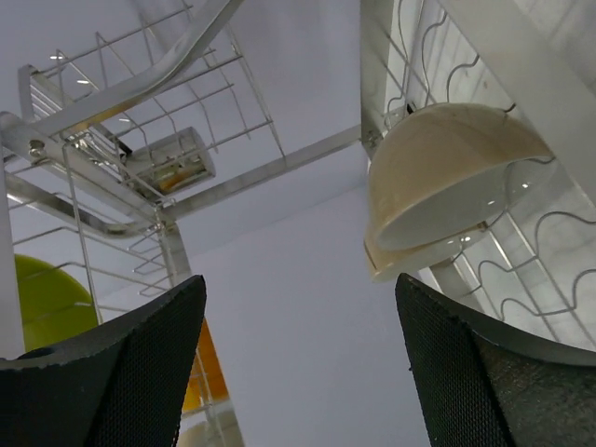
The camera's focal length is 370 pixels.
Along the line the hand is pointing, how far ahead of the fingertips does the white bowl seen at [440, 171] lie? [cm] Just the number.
6.8
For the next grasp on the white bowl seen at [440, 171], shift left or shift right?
right
